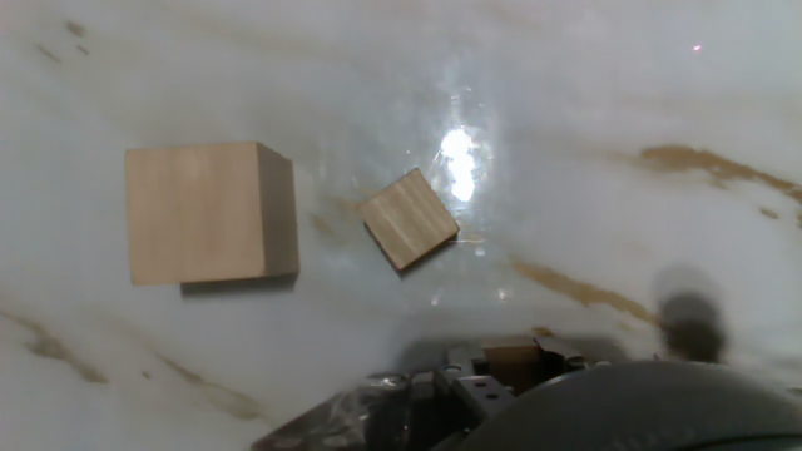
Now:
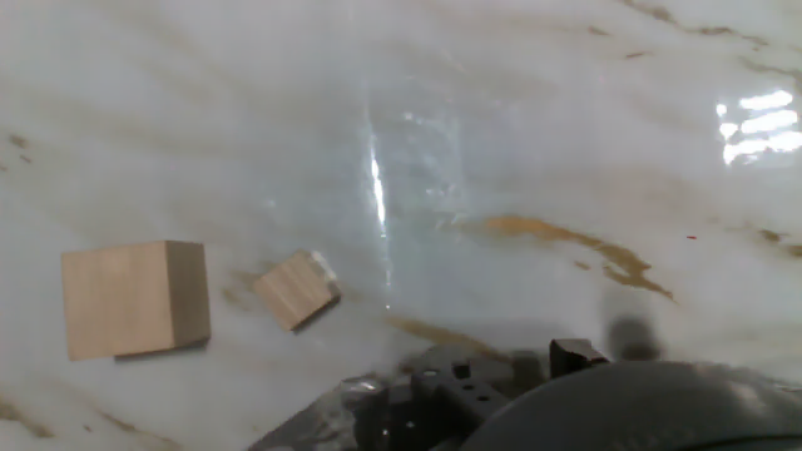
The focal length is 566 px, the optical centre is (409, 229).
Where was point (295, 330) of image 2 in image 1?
[403, 271]
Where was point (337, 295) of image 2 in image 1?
[457, 230]
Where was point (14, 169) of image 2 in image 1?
[71, 59]
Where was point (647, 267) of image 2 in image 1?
out of view
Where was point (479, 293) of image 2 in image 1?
[632, 241]
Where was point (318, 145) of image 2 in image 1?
[439, 45]
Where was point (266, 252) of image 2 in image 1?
[368, 174]
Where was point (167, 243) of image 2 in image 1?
[257, 145]
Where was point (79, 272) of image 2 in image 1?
[149, 174]
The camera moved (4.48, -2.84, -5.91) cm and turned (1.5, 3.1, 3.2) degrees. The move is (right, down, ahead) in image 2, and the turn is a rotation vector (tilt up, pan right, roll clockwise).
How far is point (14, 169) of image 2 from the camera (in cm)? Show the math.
In image 1: (71, 59)
Lens distortion: small
Without the rotation = (71, 59) rotated by (-1.5, -3.1, -3.2) degrees = (22, 90)
Shift in y = 90 − 169 = -79 px
Pixels from centre = 90 − 229 = -139 px
Depth = (focal length × move down − pixels from centre × move ahead) ÷ shift = (566 × (-2.84) − (-139) × (-5.91)) ÷ (-79) = (-1607.44 − 821.49) ÷ (-79) = -2428.93 ÷ (-79) = 30.7 cm
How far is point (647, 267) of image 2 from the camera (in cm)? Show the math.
In image 1: out of view, so can't triangulate
Depth ≈ 31.0 cm
